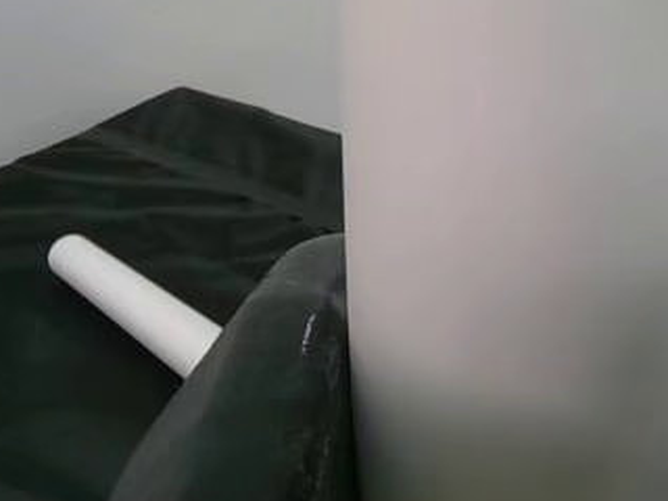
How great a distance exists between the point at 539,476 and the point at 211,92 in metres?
0.677

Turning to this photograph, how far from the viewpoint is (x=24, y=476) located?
1.268ft

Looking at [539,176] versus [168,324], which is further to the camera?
[168,324]

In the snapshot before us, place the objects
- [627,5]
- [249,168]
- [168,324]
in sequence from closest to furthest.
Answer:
[627,5]
[168,324]
[249,168]

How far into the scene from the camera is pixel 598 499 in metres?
0.065

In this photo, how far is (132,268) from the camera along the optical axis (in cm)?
51.1

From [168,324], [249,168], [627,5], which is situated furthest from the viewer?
[249,168]

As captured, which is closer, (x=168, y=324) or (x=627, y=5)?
(x=627, y=5)

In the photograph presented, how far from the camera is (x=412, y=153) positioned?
0.190 ft

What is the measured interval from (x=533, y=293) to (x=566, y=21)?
0.060 feet

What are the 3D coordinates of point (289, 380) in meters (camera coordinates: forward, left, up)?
(0.065, 0.003, -0.010)

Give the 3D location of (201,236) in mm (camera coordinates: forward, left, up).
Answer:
(532, 79, 9)

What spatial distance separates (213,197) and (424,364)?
51.9 centimetres

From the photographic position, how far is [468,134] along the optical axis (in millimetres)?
55

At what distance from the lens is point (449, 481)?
6.7 centimetres

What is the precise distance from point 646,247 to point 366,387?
0.026 metres

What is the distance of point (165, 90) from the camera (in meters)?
0.672

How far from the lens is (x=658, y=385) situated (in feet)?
0.196

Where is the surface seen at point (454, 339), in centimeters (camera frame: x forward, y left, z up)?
(6.1, -0.9, -0.6)

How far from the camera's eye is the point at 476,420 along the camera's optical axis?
0.206ft

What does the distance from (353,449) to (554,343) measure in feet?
0.075

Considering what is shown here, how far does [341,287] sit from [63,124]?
22.31 inches

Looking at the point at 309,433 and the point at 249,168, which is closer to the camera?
the point at 309,433
